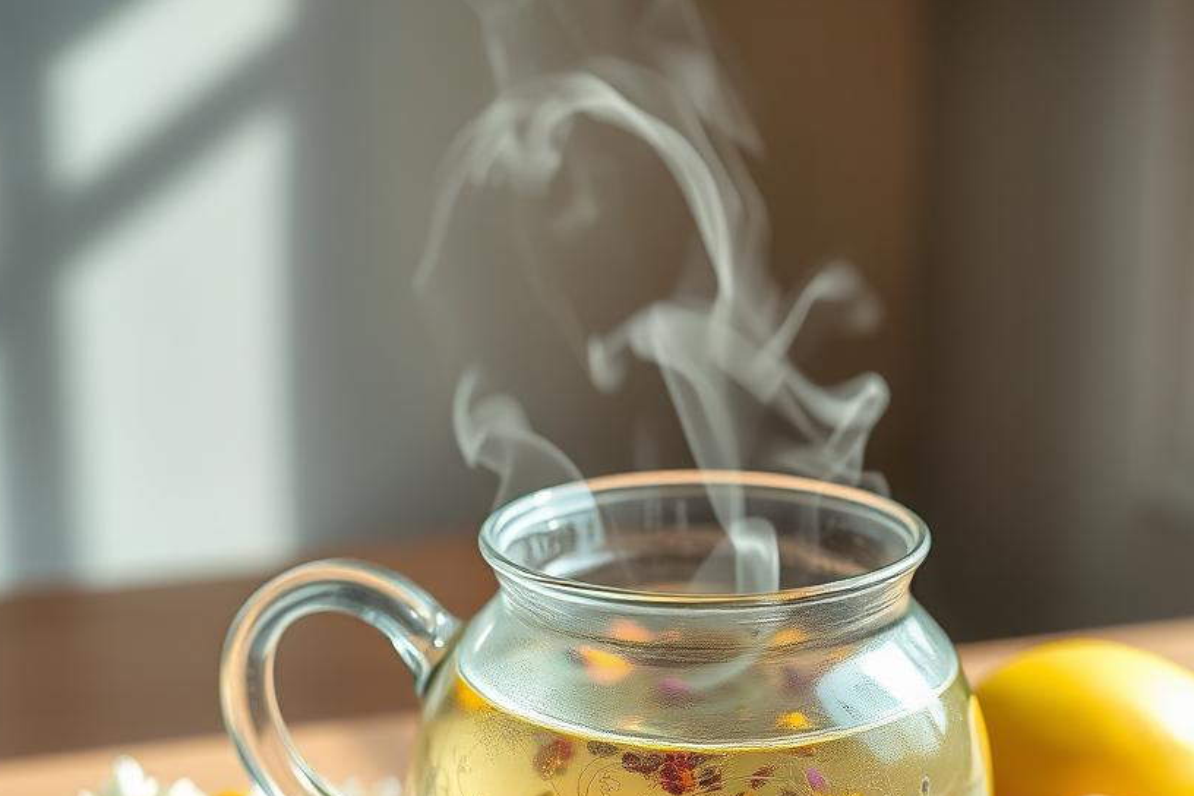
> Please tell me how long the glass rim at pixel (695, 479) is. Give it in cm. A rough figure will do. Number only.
10
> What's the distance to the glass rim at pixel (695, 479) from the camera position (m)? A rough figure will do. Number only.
0.63
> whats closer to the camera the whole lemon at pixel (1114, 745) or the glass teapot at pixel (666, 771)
glass teapot
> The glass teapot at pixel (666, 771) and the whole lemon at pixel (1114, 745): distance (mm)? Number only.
188
